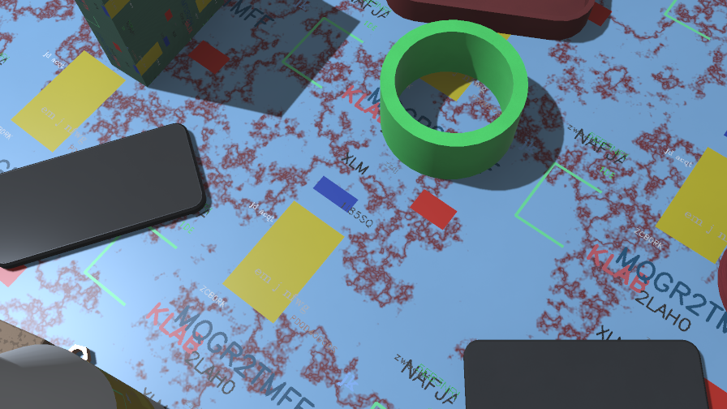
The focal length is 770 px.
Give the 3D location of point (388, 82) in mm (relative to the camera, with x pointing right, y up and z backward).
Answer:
(16, 78, -496)

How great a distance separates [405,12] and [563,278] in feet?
0.736

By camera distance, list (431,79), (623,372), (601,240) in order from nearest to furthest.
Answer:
(623,372) → (601,240) → (431,79)

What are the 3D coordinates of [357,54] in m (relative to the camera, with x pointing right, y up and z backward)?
(-0.004, 0.109, -0.562)

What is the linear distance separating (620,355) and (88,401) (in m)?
0.303

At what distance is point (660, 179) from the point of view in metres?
0.518

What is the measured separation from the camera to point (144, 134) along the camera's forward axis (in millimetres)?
531

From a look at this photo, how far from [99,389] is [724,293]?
14.50 inches

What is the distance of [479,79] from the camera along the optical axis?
548 mm

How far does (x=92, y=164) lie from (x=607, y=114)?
13.97 inches

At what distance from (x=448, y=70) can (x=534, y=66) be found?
0.062m

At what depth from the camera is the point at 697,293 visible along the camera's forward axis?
487 mm

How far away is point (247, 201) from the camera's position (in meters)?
0.518

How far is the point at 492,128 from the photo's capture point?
481 millimetres

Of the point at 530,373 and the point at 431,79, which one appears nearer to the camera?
the point at 530,373

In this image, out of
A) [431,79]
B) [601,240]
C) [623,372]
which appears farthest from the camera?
[431,79]

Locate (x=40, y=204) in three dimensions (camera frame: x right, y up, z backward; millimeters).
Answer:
(-214, 0, -512)

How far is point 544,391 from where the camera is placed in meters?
0.457

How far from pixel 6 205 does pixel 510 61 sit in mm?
345

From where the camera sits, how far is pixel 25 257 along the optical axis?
0.497 m

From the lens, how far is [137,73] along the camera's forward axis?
21.31 inches

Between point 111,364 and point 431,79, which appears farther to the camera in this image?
point 431,79
